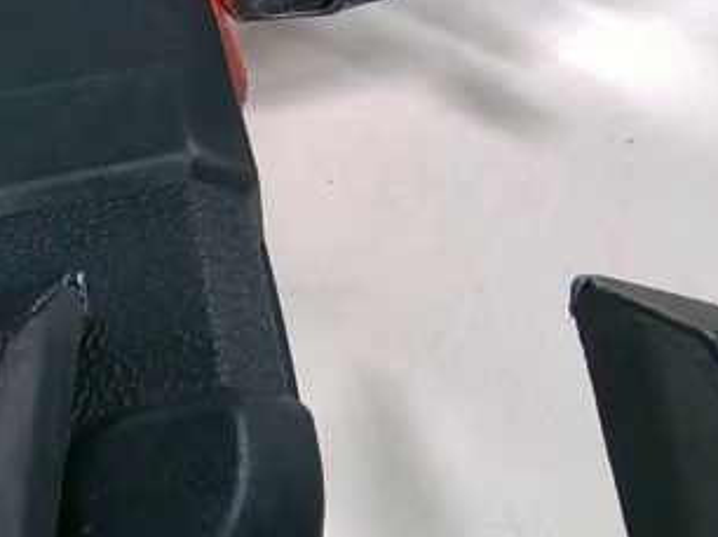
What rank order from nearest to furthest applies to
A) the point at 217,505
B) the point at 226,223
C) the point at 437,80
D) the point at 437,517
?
the point at 217,505 < the point at 226,223 < the point at 437,517 < the point at 437,80

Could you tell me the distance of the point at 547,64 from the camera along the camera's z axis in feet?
0.693

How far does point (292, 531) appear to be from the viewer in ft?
0.295

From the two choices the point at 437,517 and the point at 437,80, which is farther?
the point at 437,80

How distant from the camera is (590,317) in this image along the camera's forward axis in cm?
10.7

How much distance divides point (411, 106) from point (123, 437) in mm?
123

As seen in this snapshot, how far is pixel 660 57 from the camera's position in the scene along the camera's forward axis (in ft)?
0.712

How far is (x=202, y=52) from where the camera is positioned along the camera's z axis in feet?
0.401

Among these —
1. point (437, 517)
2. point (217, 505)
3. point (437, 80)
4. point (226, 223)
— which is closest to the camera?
point (217, 505)

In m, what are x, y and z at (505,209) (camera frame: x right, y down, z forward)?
(0.028, -0.012, 0.187)

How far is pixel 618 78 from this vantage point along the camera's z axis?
21.2 centimetres

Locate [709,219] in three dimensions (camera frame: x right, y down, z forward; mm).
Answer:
(70, -10, 193)

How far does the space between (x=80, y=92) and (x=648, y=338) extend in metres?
0.073

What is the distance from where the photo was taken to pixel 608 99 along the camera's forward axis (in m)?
0.208

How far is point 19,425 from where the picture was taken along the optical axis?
0.078 metres

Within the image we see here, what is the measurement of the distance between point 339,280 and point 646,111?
0.269 feet

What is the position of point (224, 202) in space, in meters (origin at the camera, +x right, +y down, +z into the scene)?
(-0.017, -0.008, 0.111)

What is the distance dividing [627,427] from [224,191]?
52mm

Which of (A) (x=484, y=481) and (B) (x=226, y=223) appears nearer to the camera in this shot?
(B) (x=226, y=223)

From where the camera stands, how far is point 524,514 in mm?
153

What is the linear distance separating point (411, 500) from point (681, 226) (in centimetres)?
8.2

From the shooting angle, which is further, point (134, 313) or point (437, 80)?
point (437, 80)
